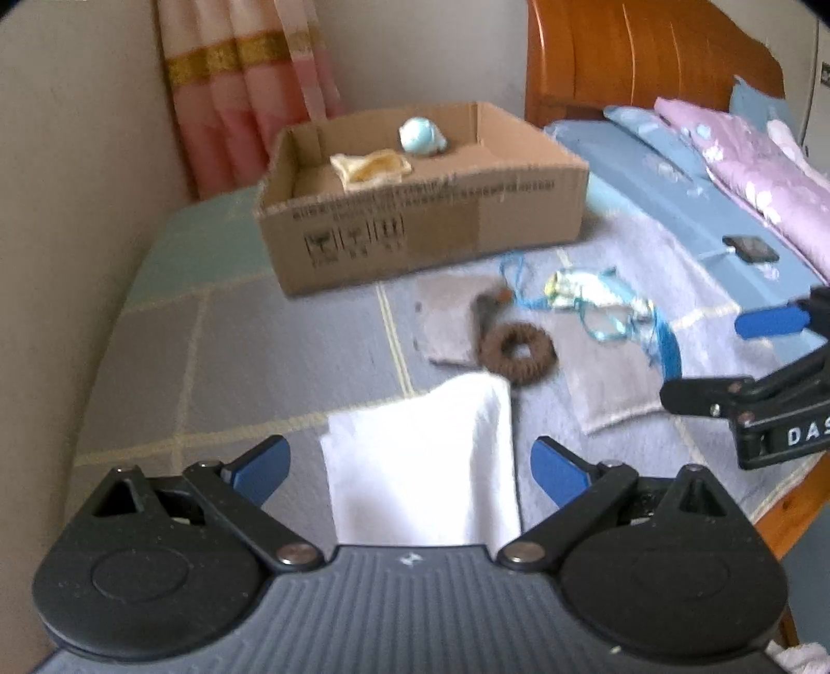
### Drag the wooden headboard at <595, 55> horizontally toward the nearest side edge of the frame. Which of its sides is at the front, left or right?
Right.

### To drag a selection box from the center of the light blue round plush toy at <422, 139> to the center of the brown hair scrunchie at <497, 347> in top-origin pixel coordinates, would the y displacement be positive or negative?
Positive.

### If each object's y is its pixel distance from the top edge of the image, which is nearer zero, the brown hair scrunchie at <497, 347> or the light blue round plush toy at <422, 139>?
The light blue round plush toy.

